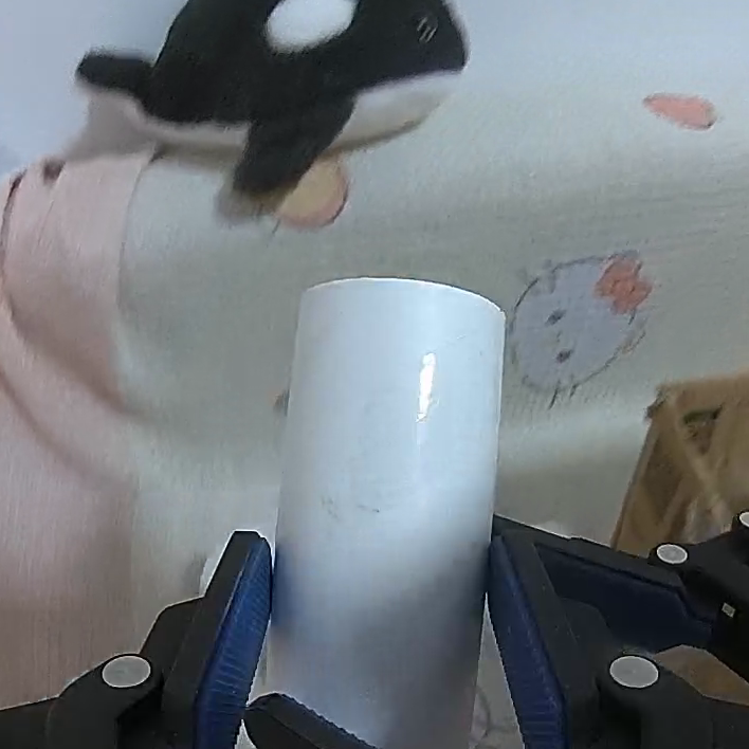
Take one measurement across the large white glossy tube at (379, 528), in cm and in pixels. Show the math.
Real size ≈ 4.1 cm
Endpoints: (278, 520), (489, 538)
Apparent size = √((489 − 278)² + (538 − 520)²) = 212 px
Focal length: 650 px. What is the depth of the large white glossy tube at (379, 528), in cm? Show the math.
Depth = focal length × real size / apparent size = 650 × 4.1 / 212 = 12.6 cm
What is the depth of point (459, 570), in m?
0.118
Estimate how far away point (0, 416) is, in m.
0.377
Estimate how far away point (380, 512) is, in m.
0.116
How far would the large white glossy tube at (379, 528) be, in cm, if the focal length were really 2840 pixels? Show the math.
Depth = focal length × real size / apparent size = 2840 × 4.1 / 212 = 54.9 cm
